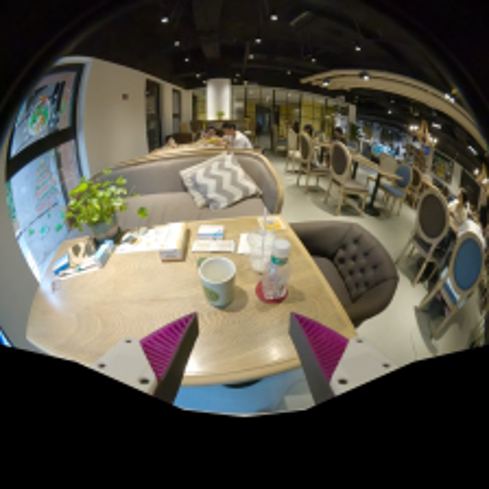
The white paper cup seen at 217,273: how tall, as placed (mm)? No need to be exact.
97 millimeters

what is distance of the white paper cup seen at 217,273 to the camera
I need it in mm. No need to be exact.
486 millimeters

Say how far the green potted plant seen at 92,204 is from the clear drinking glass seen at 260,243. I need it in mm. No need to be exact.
621 millimeters

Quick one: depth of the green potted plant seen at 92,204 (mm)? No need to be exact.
521 millimeters

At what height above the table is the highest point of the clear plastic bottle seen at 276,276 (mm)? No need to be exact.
162 millimeters

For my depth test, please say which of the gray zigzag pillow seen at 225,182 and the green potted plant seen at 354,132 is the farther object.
the green potted plant

